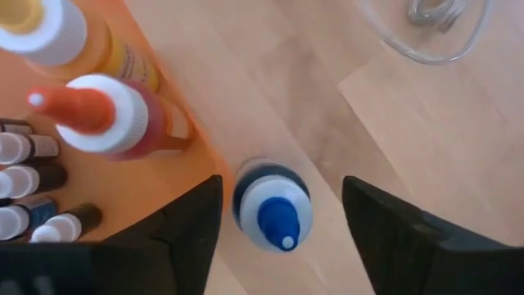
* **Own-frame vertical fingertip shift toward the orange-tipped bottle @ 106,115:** Up
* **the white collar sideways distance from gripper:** 80 mm left
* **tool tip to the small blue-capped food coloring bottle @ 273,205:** 21 mm
